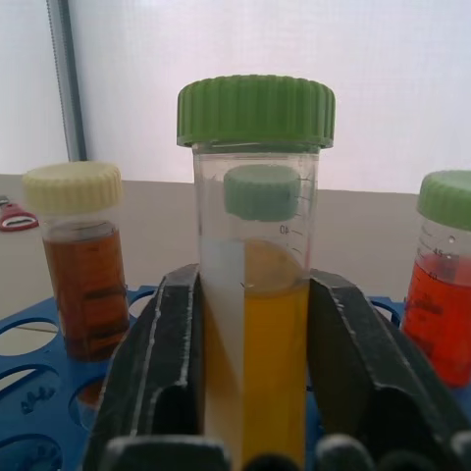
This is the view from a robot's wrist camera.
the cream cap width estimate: 3.2 cm
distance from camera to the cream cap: 12.8 cm
